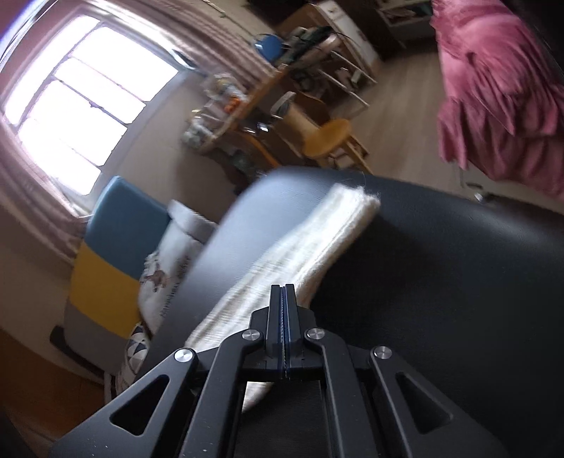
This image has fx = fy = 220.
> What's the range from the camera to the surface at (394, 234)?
The camera is 0.136m from the surface at (394, 234).
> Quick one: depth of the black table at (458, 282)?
Approximately 0.088m.
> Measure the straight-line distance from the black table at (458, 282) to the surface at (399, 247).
approx 0.049m
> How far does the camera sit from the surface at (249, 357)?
Its depth is about 0.070m.
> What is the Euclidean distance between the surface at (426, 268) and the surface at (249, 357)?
~0.110m
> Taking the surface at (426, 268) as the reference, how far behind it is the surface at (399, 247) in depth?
Just about 0.021m.
